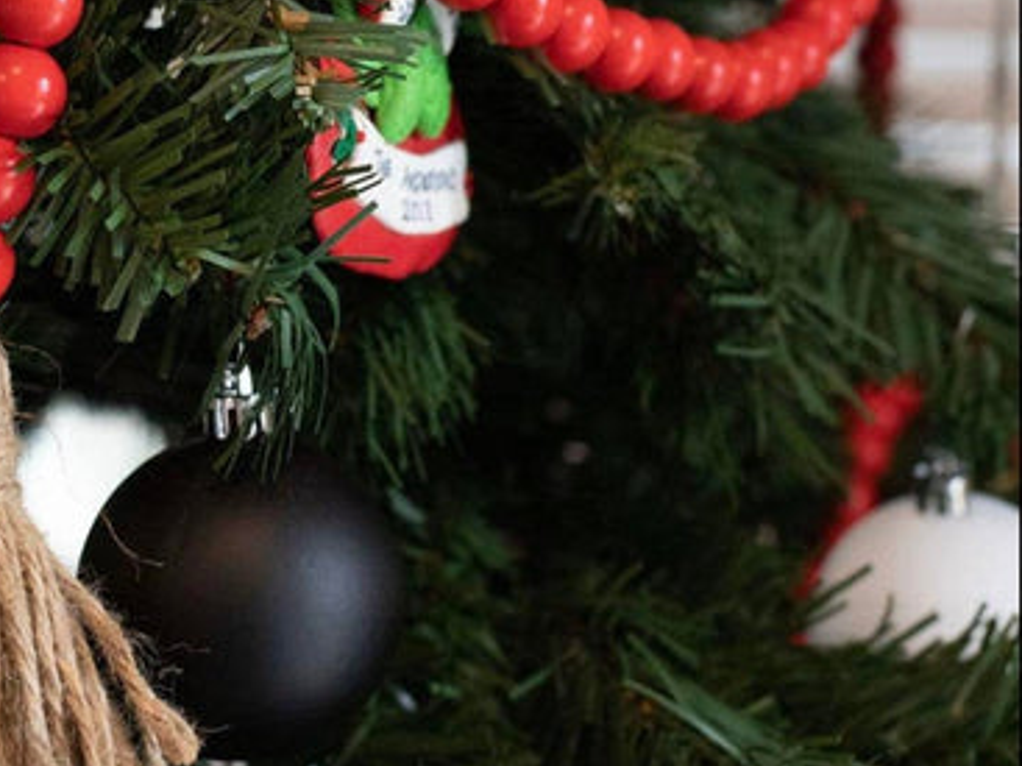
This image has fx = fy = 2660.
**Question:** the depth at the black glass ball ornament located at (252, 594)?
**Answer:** The black glass ball ornament located at (252, 594) sits about 18.6in away.

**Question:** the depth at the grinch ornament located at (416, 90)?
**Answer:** The grinch ornament located at (416, 90) sits about 20.6in away.

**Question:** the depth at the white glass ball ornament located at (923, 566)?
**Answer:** The white glass ball ornament located at (923, 566) sits about 25.6in away.

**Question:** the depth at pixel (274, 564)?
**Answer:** Pixel (274, 564) sits about 18.7in away.

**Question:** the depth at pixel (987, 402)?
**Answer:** Pixel (987, 402) sits about 25.9in away.

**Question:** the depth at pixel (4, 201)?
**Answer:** Pixel (4, 201) sits about 17.8in away.

